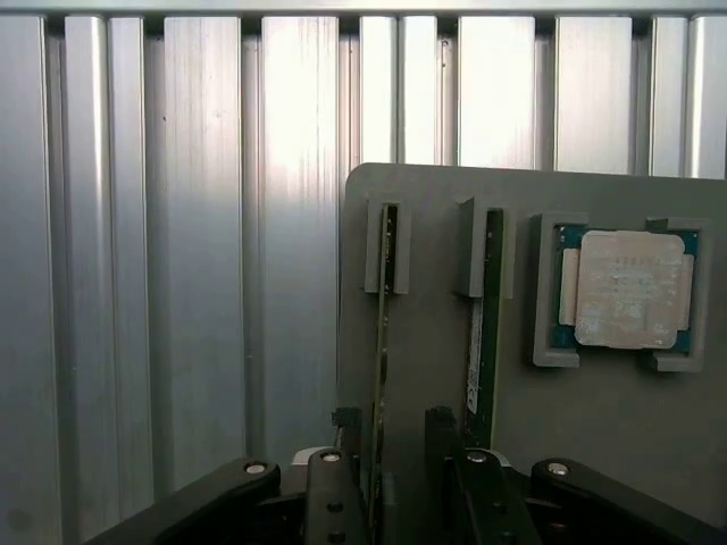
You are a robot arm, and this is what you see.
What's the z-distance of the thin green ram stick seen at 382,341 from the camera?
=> 16.8 centimeters
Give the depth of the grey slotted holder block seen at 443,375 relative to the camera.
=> 17.8 centimeters
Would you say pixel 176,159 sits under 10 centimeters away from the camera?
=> no
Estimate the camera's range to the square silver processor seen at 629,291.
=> 16.3 centimeters
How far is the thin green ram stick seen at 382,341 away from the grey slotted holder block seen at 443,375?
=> 3.1 centimeters
